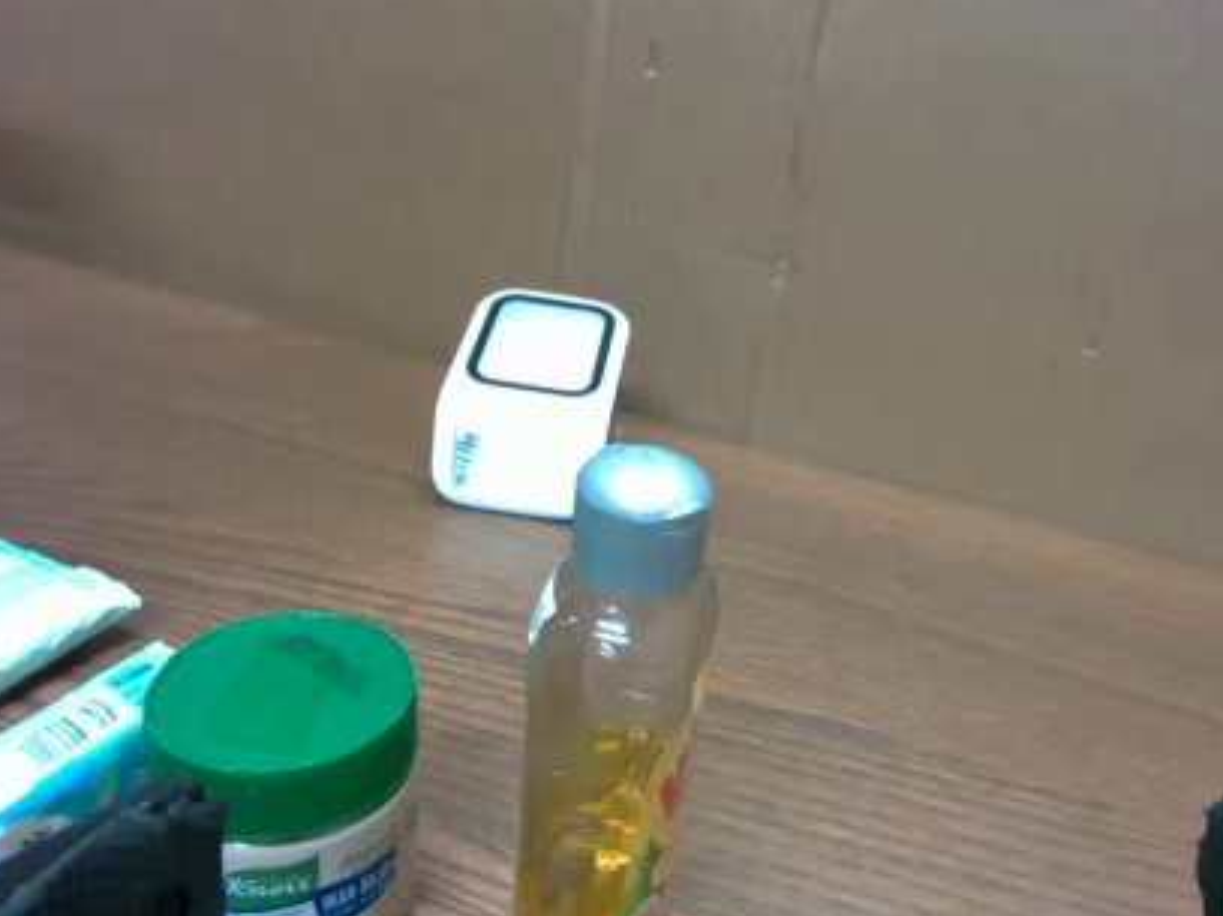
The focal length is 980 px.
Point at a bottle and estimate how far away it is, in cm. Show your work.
Position in the image: (629, 602)
Edges: (529, 723), (686, 748)
Apparent size = √((686 − 529)² + (748 − 723)²) = 159 px
Actual size ≈ 3.8 cm
Distance = focal length × actual size ÷ apparent size = 980 × 3.8 ÷ 159 = 23.4 cm
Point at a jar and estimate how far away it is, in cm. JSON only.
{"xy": [280, 704], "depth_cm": 24.7}
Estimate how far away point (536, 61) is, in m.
0.615
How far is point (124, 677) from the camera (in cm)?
28.8
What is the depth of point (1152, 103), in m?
0.521
